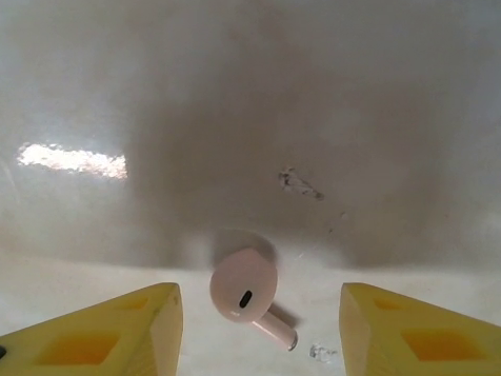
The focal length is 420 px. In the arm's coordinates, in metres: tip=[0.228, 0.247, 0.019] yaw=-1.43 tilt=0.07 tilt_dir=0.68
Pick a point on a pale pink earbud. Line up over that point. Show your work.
Pale pink earbud: pixel (243, 283)
Where the gripper would land: (261, 301)
Gap right in the image ≈ -0.004 m
Gap up in the image ≈ 0.003 m
Image right, in the arm's axes = (cos(yaw), sin(yaw)) = (cos(-1.43), sin(-1.43)) = (0.140, -0.990)
Image up, in the arm's axes = (-sin(yaw), cos(yaw)) = (0.990, 0.140)
Move = gap right × image right + gap up × image up = -0.004 × (0.140, -0.990) + 0.003 × (0.990, 0.140) = (0.002, 0.004) m
New position = tip + move = (0.228, 0.247) + (0.002, 0.004) = (0.230, 0.251) m
Distance to move = √(0.002² + 0.004²) = 0.004 m
Already lined up (within 0.02 m)? 0.004 < 0.02, so yes
